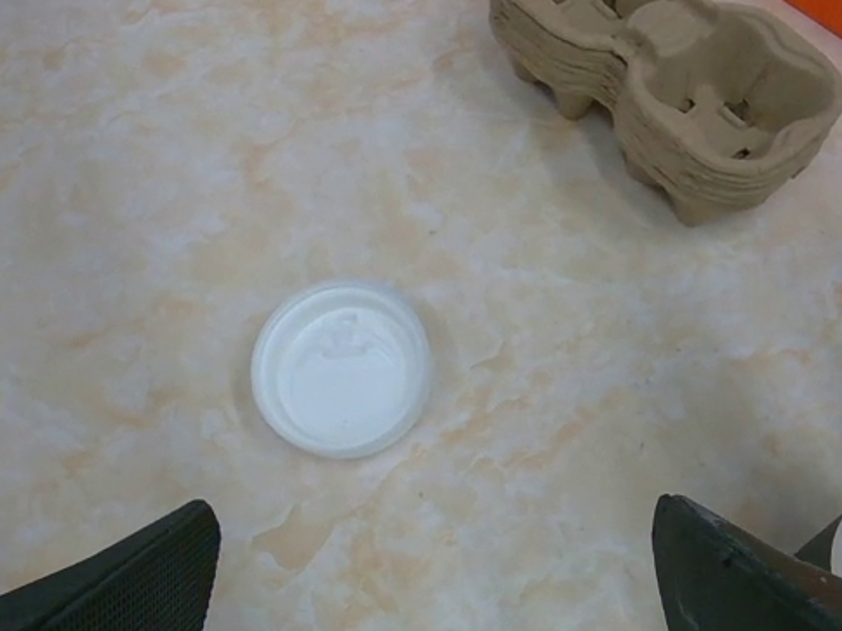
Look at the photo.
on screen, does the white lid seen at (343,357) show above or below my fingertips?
above
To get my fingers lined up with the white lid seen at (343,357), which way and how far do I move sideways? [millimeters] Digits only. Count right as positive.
-49
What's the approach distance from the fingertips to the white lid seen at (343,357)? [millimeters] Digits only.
201
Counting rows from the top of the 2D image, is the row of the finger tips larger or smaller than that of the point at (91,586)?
smaller
